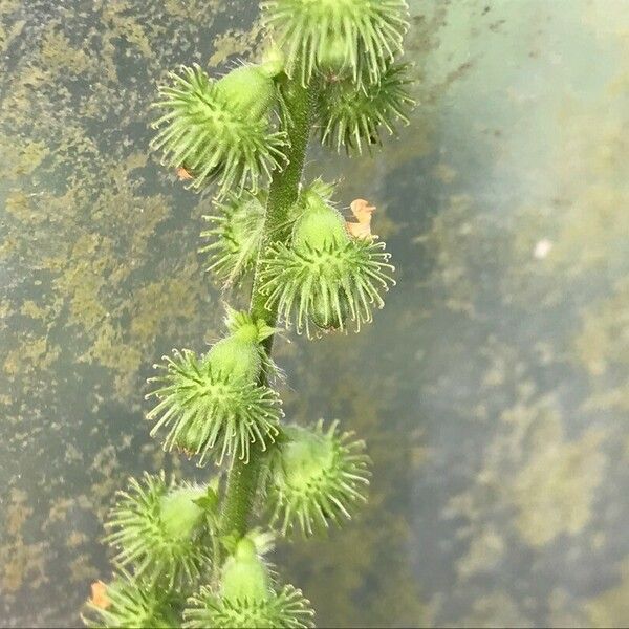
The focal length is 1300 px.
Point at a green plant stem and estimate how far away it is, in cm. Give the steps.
Location: (259, 309)
Edge pixels: (237, 533), (300, 86)
Size in the image = sqrt((300 - 237)^2 + (533 - 86)^2) = 451 px
Real size: about 3.0 cm
Distance from the camera = focal length * real size / size in the image = 1300 * 3.0 / 451 = 8.6 cm
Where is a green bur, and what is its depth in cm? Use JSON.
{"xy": [218, 395], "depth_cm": 8.4}
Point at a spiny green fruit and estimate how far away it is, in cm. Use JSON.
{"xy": [324, 270], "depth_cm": 8.3}
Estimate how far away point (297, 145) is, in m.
0.085
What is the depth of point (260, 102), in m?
0.082
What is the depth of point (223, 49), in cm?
9.6
